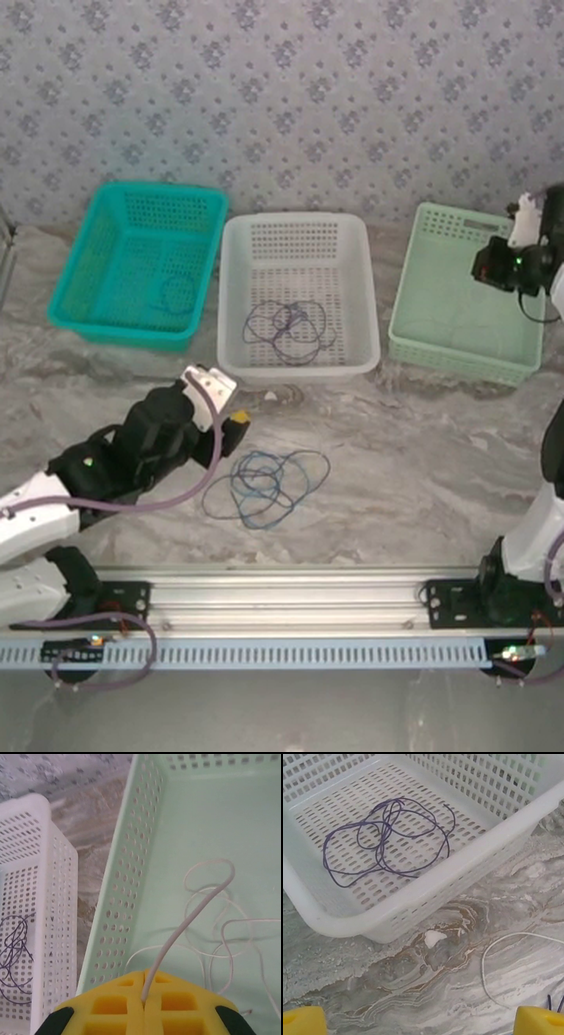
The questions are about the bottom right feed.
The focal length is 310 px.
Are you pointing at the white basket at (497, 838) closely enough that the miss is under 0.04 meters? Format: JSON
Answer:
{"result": false}
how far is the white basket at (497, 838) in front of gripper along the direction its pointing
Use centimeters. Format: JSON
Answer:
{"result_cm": 14.8}
